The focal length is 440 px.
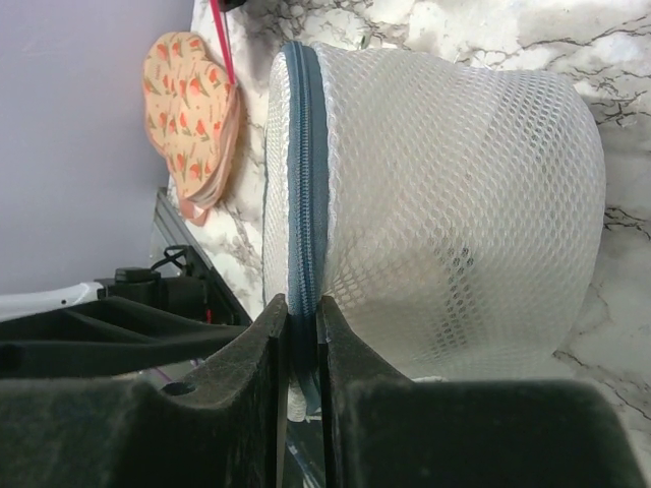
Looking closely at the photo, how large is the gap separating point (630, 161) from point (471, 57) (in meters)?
0.117

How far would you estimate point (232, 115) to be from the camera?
20.19 inches

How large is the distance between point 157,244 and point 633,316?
0.783m

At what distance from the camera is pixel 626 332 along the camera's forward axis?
0.688 feet

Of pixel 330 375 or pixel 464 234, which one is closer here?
pixel 330 375

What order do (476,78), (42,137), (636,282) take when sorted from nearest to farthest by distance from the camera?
(476,78) → (636,282) → (42,137)

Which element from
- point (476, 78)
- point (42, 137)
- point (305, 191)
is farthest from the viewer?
point (42, 137)

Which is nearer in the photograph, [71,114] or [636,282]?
[636,282]

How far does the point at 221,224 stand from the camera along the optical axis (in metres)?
0.594

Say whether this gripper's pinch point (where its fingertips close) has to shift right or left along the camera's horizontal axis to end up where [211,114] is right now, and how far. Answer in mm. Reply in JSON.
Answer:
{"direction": "left", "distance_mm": 139}

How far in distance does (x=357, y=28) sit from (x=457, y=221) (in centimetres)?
27.5

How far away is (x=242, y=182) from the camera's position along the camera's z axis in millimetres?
538

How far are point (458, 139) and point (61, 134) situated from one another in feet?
2.366

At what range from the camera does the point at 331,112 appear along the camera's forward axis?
0.443 ft

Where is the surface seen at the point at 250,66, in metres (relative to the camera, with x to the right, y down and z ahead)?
(-0.088, -0.208, 0.517)

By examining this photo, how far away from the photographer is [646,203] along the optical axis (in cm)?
20.3

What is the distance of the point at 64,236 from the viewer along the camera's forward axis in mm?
766

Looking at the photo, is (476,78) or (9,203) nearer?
(476,78)

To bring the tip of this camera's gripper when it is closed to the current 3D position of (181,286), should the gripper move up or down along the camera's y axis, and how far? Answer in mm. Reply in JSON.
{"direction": "down", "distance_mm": 37}

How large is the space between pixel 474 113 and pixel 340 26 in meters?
0.268

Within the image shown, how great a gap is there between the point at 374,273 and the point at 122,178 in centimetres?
74.4

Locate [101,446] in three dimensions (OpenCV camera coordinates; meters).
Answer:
(-0.016, 0.014, 0.031)

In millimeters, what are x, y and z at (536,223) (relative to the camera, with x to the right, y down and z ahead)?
(75, -7, 157)

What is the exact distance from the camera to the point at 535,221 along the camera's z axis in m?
0.157

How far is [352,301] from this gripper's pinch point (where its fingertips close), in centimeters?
1.7

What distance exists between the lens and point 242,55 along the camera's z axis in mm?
532

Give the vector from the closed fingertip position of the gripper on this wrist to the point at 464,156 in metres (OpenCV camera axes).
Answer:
(0.055, -0.050, 0.003)
